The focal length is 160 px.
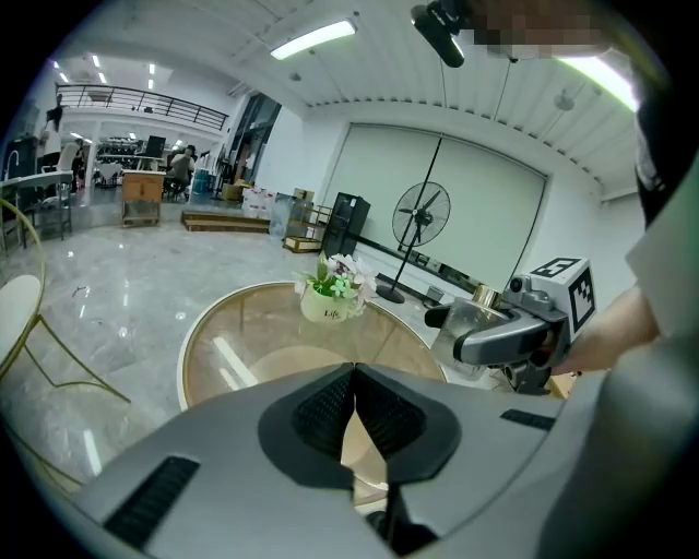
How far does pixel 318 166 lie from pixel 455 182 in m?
2.52

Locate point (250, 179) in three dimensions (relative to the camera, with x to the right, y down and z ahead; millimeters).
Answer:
(-3266, -3274, 4251)

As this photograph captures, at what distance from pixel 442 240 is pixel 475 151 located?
5.169ft

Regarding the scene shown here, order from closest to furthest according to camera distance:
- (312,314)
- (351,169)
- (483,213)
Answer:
(312,314), (483,213), (351,169)

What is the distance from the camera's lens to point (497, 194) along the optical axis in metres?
1.81

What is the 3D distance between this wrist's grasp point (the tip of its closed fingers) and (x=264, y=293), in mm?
481

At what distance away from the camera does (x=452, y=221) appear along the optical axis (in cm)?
219.8

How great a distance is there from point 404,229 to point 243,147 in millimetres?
6707

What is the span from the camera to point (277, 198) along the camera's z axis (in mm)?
2668

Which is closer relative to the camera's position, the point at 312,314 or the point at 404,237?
the point at 312,314

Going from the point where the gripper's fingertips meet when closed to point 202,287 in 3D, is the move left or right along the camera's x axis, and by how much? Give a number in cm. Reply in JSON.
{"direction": "left", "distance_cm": 111.6}

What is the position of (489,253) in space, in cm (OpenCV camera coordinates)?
(202.1, -42.7, 203.3)

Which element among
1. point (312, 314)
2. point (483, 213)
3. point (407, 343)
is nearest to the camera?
point (312, 314)

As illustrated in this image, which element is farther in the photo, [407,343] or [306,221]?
[306,221]

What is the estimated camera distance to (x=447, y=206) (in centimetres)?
144.3

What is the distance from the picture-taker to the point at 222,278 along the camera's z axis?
3.784 ft

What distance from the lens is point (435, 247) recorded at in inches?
93.98

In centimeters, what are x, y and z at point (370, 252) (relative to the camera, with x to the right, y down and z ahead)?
(28.4, -49.4, 270.1)

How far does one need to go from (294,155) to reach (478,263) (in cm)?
422.2

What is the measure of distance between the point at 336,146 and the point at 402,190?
1.59m

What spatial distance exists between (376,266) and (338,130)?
279.2cm

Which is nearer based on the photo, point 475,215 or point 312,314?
point 312,314

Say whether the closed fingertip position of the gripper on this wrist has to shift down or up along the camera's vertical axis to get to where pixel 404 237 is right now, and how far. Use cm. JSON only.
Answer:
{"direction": "up", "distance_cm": 61.7}

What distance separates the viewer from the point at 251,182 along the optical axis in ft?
13.12

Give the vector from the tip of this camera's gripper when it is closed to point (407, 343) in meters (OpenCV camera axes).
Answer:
(0.183, 0.161, 0.437)

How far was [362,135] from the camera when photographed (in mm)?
2532

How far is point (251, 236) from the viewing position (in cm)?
243.1
